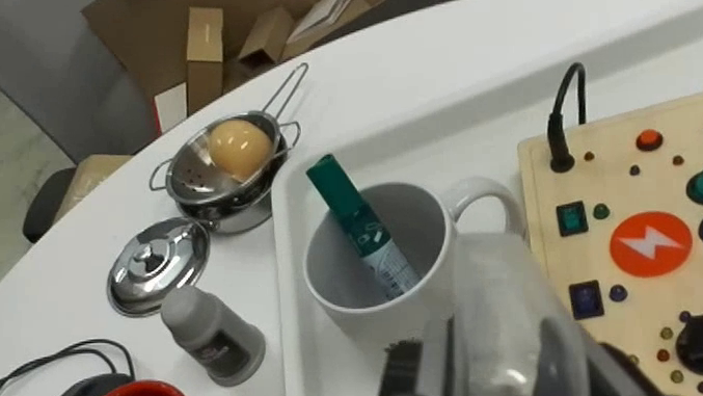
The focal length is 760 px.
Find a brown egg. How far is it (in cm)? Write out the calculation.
Pixel: (239, 142)
Opposite edges: (222, 170), (254, 125)
Size in the image = sqrt((254 - 222)**2 + (170 - 125)**2) = 55 px
Real size ~ 4.4 cm
Depth = focal length * real size / size in the image = 760 * 4.4 / 55 = 60.8 cm
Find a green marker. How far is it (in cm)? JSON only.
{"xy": [359, 222], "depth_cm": 41.5}
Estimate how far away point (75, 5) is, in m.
0.986
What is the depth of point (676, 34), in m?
0.513
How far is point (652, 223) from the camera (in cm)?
41.9
